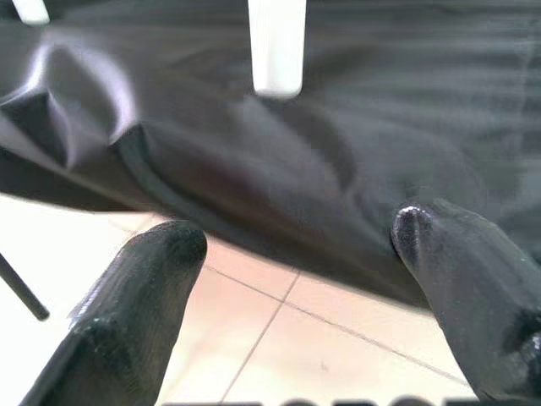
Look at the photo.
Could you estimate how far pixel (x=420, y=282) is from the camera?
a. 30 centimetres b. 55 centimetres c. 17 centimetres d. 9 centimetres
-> d
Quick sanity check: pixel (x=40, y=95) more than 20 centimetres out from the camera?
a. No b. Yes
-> a
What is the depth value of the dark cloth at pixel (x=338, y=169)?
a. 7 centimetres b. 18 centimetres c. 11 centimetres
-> c
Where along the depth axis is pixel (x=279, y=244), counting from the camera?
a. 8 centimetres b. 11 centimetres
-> b
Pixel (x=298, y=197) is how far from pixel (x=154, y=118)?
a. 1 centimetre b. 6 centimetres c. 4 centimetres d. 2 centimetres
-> b
